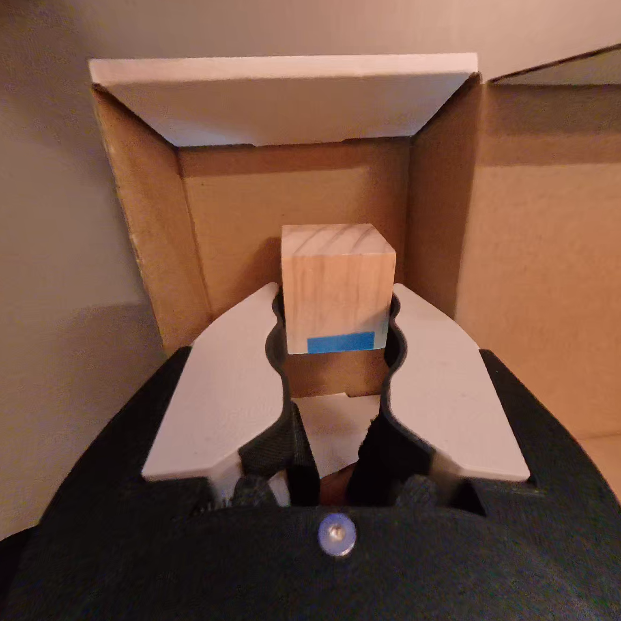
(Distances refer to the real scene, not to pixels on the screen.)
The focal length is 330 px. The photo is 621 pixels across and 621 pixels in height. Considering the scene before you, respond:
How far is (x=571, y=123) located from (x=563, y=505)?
0.349ft

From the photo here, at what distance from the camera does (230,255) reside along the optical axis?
16.0 cm

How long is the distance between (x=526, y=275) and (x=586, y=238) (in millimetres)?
23

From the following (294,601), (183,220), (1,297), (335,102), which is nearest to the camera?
(294,601)

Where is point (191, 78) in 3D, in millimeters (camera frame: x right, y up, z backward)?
(-30, 60, -87)

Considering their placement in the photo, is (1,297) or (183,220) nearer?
(183,220)

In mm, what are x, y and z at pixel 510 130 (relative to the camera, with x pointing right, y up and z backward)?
(61, 55, -94)

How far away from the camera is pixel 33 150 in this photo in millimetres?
143

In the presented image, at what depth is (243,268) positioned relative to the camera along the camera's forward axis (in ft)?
0.53

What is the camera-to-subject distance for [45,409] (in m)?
0.19

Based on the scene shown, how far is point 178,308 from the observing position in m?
0.13

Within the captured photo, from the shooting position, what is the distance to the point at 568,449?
0.06 m

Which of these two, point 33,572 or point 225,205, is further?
point 225,205

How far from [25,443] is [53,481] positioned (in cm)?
3.1

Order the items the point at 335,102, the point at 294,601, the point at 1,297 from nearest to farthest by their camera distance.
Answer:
the point at 294,601
the point at 335,102
the point at 1,297

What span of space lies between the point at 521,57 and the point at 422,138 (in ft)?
0.19

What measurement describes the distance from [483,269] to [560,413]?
84mm

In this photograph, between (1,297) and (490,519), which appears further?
(1,297)

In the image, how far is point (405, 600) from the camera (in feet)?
0.14

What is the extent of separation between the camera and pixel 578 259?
111 millimetres

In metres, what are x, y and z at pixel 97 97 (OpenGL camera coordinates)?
(-0.056, 0.057, -0.091)

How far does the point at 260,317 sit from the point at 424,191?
8.6 centimetres

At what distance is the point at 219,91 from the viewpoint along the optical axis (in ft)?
0.31
